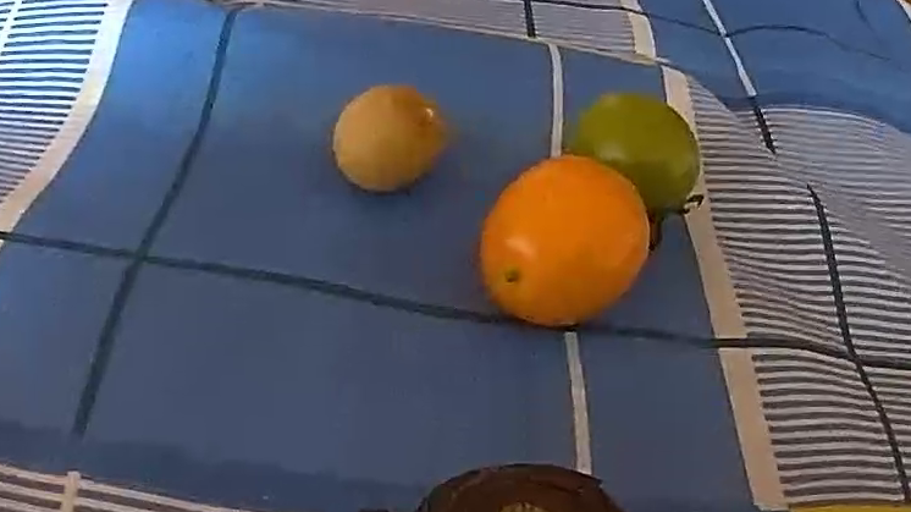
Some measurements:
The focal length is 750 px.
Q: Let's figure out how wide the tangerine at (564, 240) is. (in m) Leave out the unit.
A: 0.033
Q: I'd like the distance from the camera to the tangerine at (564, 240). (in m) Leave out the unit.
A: 0.148
